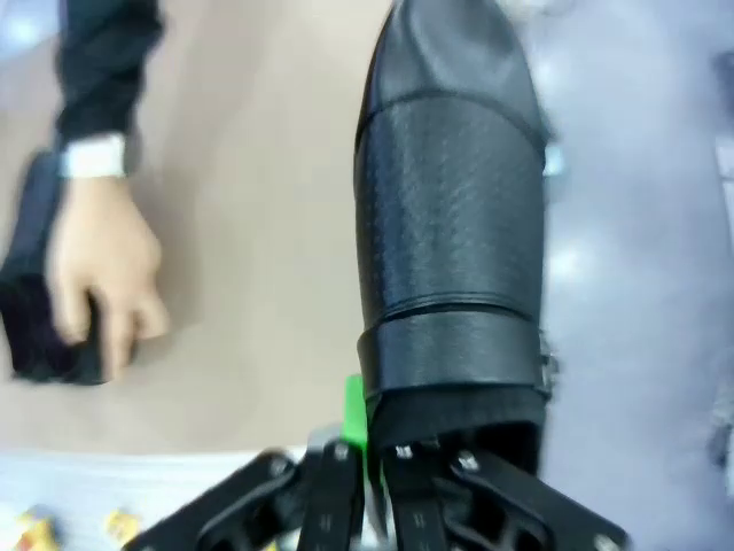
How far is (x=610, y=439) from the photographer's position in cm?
132.2

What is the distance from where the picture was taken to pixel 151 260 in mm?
338

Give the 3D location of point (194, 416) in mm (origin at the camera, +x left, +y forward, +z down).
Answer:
(189, 411, 143)

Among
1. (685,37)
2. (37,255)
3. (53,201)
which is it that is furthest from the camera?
(685,37)

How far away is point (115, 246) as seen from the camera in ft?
1.01

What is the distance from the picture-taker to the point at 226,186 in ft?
1.32

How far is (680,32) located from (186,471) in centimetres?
236.3

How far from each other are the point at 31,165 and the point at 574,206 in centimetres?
147.1

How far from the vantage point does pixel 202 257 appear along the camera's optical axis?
40.5 cm

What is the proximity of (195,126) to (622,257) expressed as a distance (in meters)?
1.44

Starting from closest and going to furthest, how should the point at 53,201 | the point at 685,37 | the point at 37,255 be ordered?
the point at 37,255 < the point at 53,201 < the point at 685,37

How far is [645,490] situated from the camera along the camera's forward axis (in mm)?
1322

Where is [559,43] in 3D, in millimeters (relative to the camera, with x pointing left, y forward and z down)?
(-726, 1287, -919)

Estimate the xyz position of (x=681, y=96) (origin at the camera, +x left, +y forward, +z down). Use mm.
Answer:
(-1342, 1290, -802)

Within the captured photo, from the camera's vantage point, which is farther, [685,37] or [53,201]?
[685,37]

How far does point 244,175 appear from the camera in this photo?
0.40 m

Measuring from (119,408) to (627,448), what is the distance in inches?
65.66

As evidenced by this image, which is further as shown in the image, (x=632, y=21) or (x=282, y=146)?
(x=632, y=21)

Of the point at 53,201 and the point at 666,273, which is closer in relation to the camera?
the point at 53,201

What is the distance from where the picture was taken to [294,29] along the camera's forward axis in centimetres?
39.7

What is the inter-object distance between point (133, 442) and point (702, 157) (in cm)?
204.6

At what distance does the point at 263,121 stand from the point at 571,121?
130.2cm

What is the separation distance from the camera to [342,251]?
40.5cm
